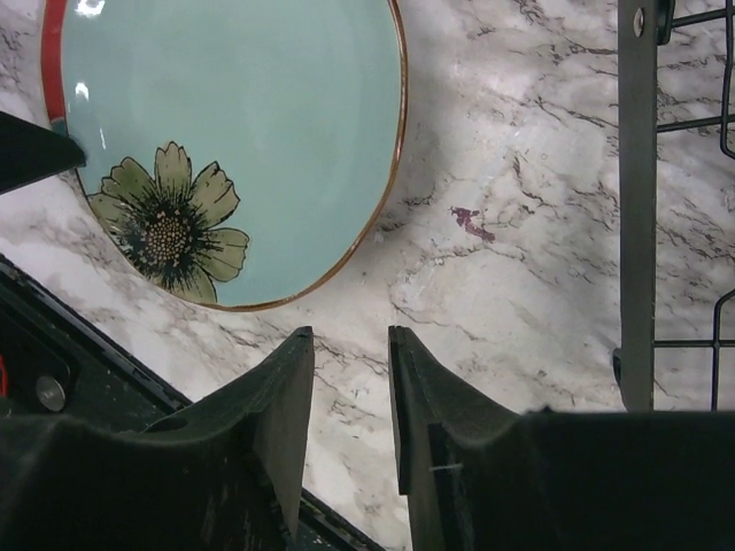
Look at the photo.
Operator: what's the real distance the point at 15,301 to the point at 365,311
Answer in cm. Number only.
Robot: 29.6
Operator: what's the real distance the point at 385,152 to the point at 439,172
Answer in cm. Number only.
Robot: 4.7
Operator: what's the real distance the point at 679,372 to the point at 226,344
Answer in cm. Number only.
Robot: 25.7
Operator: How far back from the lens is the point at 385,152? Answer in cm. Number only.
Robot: 19.2
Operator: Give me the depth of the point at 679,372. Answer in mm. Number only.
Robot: 213
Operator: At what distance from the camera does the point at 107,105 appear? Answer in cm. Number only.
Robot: 24.9
